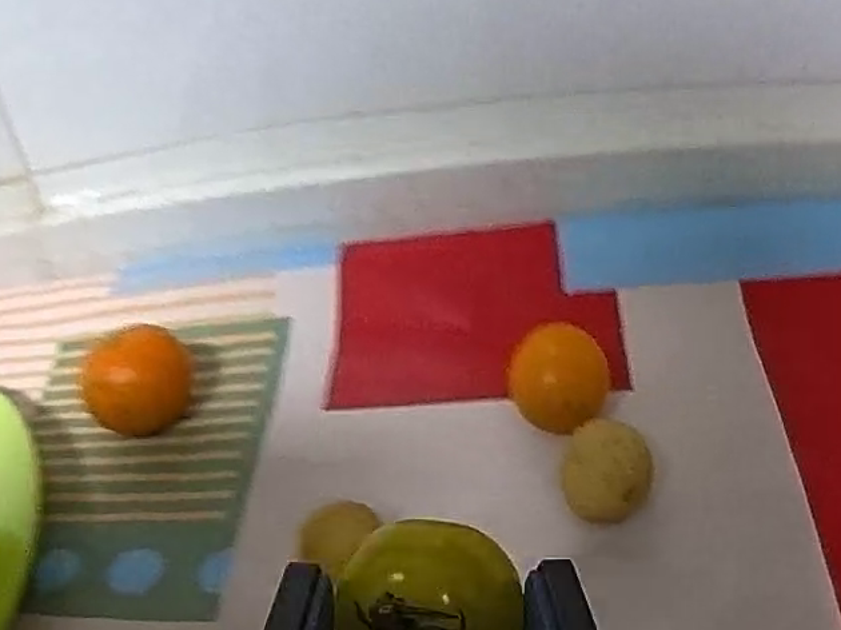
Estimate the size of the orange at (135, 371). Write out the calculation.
True size ~ 3.8 cm
Endpoints: (135, 326), (135, 435)
Size in pixels = 435 - 326 = 109 px
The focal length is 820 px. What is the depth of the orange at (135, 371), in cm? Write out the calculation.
Distance = focal length * true size / size in pixels = 820 * 3.8 / 109 = 28.6 cm
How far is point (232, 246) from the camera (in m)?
0.342
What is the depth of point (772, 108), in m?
0.303
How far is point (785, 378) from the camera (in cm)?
25.7
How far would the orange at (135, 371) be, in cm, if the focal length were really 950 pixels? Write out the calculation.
Distance = focal length * true size / size in pixels = 950 * 3.8 / 109 = 33.1 cm
